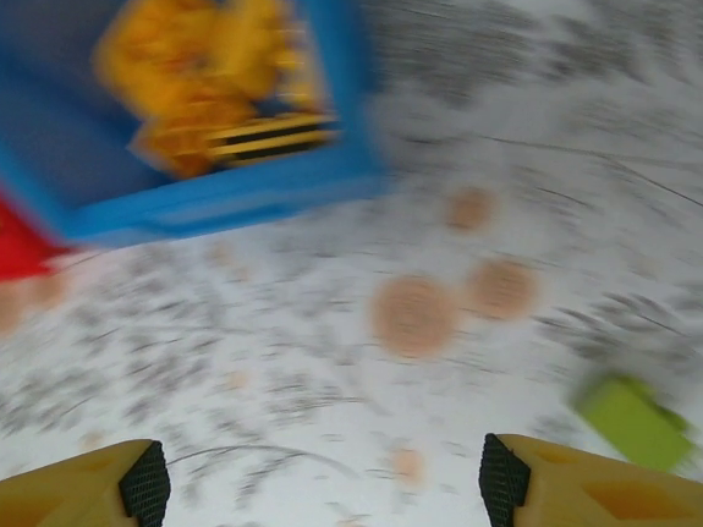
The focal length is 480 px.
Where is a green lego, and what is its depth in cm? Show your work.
Pixel: (644, 431)
Edges: (614, 447), (655, 402)
Size in pixels = √((655 − 614)² + (447 − 402)²) = 61 px
True size ≈ 2.1 cm
Depth = focal length × true size ÷ size in pixels = 480 × 2.1 ÷ 61 = 16.5 cm
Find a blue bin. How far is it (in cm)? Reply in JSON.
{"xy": [18, 97], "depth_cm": 20.3}
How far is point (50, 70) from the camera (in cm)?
22.2
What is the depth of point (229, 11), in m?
0.235
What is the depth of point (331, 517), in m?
0.223
